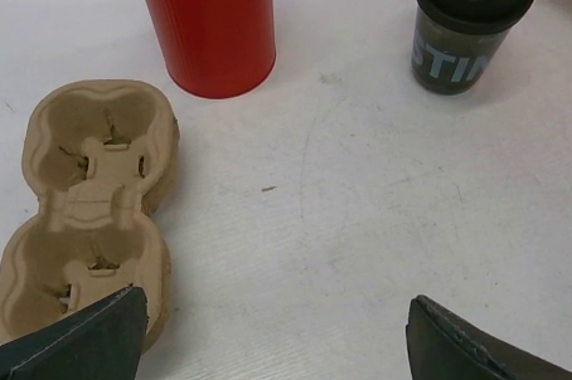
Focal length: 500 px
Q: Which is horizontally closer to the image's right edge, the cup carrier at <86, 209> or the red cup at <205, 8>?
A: the red cup
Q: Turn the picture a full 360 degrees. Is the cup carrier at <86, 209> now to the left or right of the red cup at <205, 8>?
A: left
